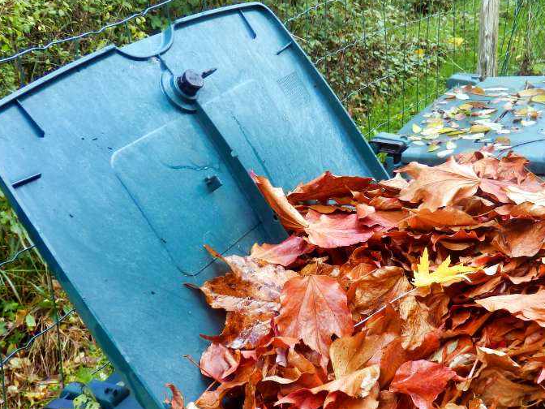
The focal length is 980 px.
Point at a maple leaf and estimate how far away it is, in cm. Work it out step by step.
Location: (444, 184)
Edges: (395, 171), (495, 185)
Apparent span = √((495 − 395)² + (185 − 171)²) = 101 px
Actual span ≈ 17.1 cm
Depth = focal length × actual span / apparent span = 980 × 17.1 / 101 = 165.9 cm
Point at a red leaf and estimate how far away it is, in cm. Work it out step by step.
Location: (246, 299)
Edges: (235, 348), (255, 259)
Apparent span = √((255 − 235)² + (348 − 259)²) = 91 px
Actual span ≈ 14.3 cm
Depth = focal length × actual span / apparent span = 980 × 14.3 / 91 = 154.0 cm
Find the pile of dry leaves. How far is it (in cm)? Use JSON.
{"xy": [433, 325], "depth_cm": 149.0}
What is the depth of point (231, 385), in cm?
141.8
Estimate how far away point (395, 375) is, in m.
1.43
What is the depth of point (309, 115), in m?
1.92
